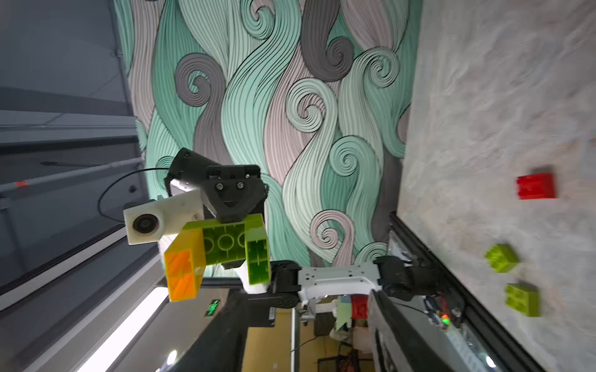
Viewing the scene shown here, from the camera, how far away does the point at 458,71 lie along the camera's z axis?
0.45m

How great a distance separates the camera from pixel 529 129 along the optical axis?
303 mm

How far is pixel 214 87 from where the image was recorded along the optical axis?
27.55 inches

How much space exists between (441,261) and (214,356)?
58.7 centimetres

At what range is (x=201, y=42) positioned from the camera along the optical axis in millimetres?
666

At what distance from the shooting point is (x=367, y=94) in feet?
2.27

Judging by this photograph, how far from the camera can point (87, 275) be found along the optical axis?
2.25m

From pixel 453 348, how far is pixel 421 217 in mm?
286

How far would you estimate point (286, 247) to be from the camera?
0.86 m

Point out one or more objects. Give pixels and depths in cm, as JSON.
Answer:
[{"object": "giraffe", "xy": [223, 245], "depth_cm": 16.6}]

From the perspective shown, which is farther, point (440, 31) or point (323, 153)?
point (323, 153)

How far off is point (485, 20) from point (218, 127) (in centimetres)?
72.8

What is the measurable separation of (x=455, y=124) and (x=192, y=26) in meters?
0.79

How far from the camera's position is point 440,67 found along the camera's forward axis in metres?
0.51

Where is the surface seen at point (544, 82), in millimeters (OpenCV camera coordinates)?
(328, -129, 285)

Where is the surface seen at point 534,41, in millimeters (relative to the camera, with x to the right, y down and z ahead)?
(328, -189, 296)

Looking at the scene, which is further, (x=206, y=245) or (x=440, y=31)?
(x=440, y=31)

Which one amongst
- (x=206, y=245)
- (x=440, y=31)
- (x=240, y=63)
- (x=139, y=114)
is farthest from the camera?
(x=139, y=114)
